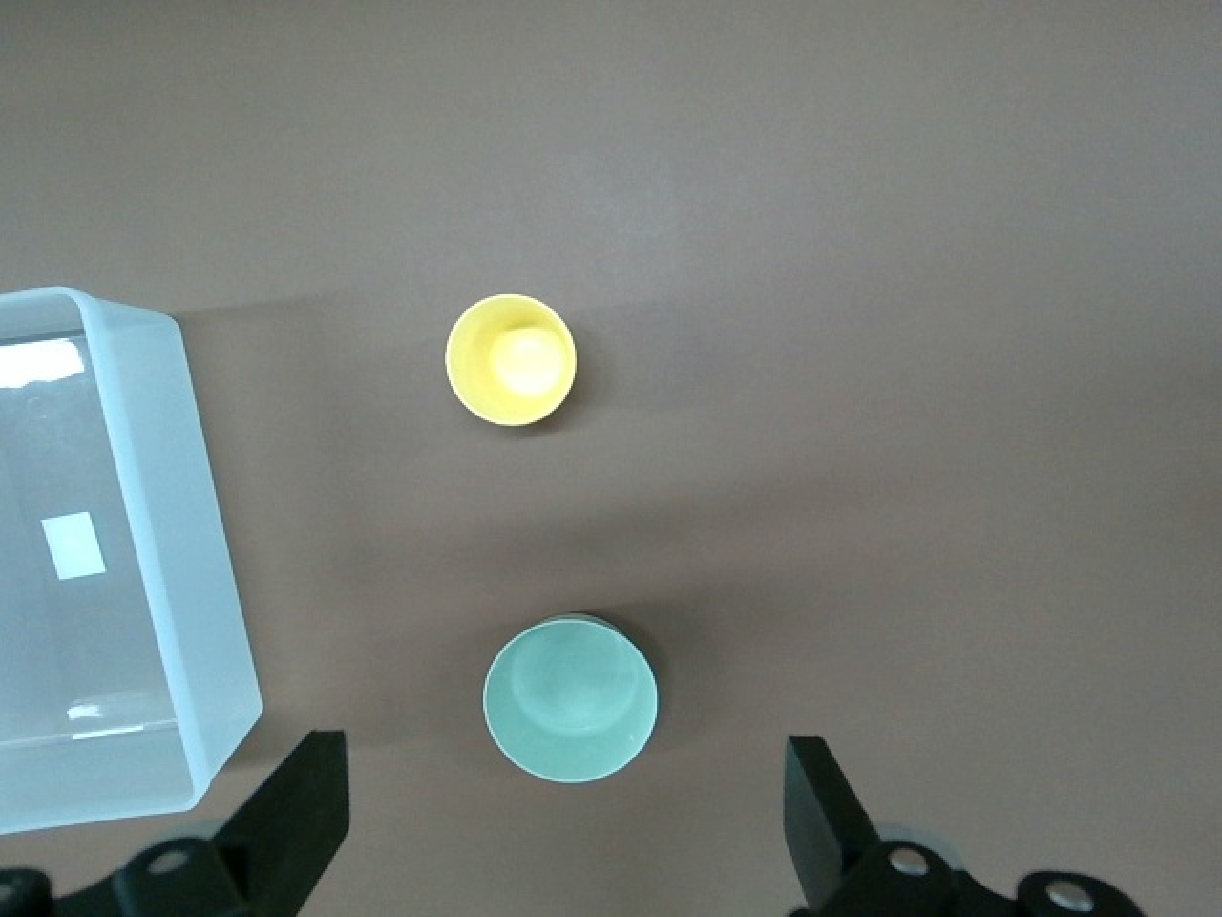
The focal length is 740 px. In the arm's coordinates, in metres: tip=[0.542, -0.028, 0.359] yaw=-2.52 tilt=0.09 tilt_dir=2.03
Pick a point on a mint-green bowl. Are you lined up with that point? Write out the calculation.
Mint-green bowl: at (569, 688)
Spot straight below the gripper: (609, 464)
Error right in the picture: about -0.034 m
Error up in the picture: about -0.171 m
Picture right, in the arm's axes = (cos(yaw), sin(yaw)) = (cos(-2.52), sin(-2.52)) = (-0.813, -0.582)
Picture up, in the arm's axes = (-sin(yaw), cos(yaw)) = (0.582, -0.813)
Move = error right * picture right + error up * picture up = -0.034 * (-0.813, -0.582) + (-0.171) * (0.582, -0.813) = (-0.072, 0.159) m
New position = tip + move = (0.542, -0.028) + (-0.072, 0.159) = (0.470, 0.131) m
Length of the move = sqrt((-0.072)^2 + 0.159^2) = 0.175 m
Lined up (within 0.02 m)? 0.175 >= 0.02, so no
